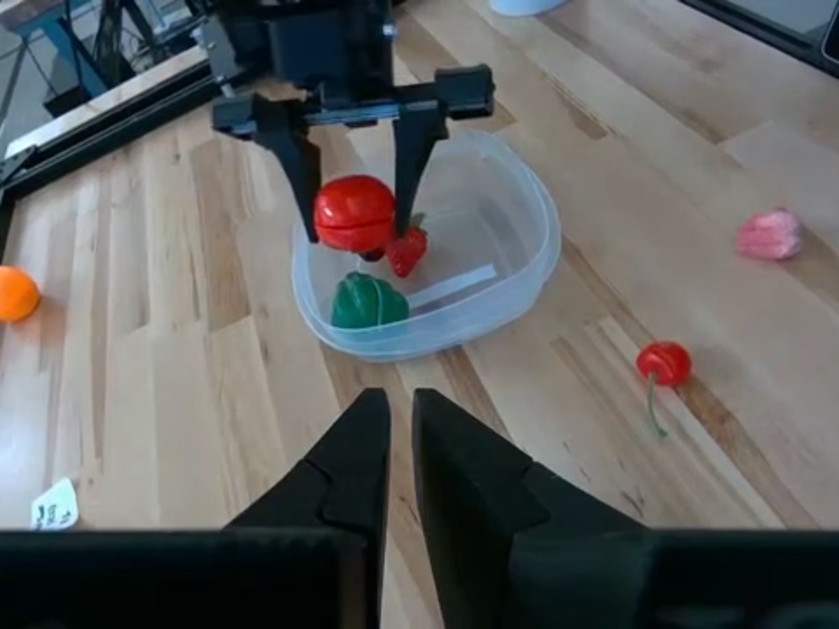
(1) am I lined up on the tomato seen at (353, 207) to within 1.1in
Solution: yes
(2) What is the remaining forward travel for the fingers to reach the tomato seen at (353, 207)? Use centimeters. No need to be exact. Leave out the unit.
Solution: 24
